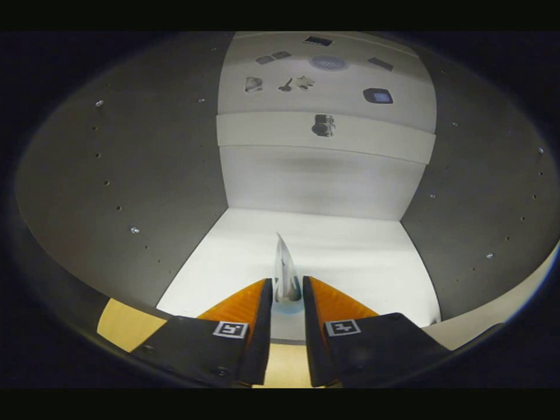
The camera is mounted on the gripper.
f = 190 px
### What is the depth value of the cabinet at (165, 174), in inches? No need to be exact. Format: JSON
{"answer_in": 8}

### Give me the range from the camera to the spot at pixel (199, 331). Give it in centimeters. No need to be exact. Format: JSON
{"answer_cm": 6}

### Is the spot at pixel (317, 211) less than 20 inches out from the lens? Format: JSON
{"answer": true}

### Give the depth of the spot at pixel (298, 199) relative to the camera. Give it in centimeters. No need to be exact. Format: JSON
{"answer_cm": 37}

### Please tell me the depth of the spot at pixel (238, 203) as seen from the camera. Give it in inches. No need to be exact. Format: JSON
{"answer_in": 16}

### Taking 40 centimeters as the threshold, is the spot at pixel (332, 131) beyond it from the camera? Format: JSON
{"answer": false}

